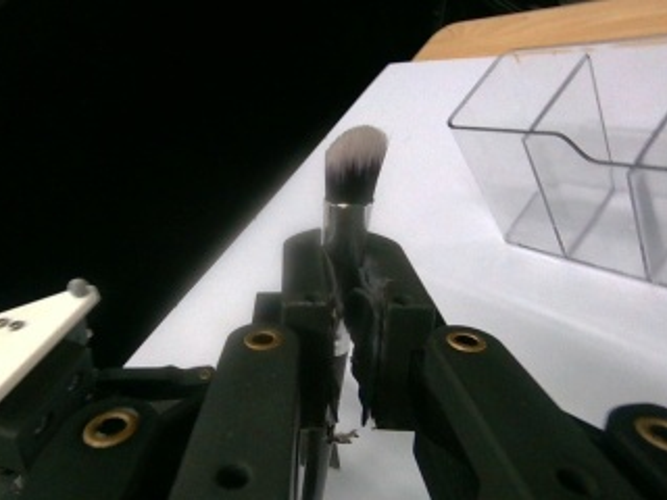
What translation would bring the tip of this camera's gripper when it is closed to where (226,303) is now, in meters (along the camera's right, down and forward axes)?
(-0.101, 0.044, 0.311)

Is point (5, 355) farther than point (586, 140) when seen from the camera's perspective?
No

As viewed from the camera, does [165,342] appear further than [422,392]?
Yes

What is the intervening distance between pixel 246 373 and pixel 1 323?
0.144 metres

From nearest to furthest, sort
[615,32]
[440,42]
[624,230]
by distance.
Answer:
[624,230]
[615,32]
[440,42]

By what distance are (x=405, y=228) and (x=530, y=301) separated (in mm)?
117

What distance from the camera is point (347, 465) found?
10.45 inches

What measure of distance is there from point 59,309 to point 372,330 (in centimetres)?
13.3

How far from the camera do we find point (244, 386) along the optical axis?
0.061 meters

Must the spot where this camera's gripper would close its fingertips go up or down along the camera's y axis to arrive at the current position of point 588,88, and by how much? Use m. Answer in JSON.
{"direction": "up", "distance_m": 0.086}

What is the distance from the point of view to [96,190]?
0.757m

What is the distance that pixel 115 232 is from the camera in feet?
2.603

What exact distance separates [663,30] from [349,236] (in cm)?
42.3

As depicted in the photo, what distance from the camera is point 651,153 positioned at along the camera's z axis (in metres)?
0.201

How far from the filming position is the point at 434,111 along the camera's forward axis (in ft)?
1.444

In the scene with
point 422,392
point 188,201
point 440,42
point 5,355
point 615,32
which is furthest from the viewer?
point 188,201

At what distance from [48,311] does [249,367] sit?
0.429ft

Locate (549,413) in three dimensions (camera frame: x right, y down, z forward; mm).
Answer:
(27, 21, 59)

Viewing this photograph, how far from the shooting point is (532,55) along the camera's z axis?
24.8 centimetres

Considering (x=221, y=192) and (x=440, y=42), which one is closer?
(x=440, y=42)

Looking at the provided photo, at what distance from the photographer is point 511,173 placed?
24.4 centimetres

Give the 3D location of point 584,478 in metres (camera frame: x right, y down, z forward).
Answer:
(0.027, 0.024, 0.051)

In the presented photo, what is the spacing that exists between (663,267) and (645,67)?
0.306ft

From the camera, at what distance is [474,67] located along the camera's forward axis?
17.82 inches

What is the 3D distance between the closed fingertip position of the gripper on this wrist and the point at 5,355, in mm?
115

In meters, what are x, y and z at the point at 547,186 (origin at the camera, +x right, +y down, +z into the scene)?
(0.105, -0.032, 0.234)

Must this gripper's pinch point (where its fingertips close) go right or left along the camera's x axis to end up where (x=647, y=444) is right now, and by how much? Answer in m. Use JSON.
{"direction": "right", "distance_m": 0.039}
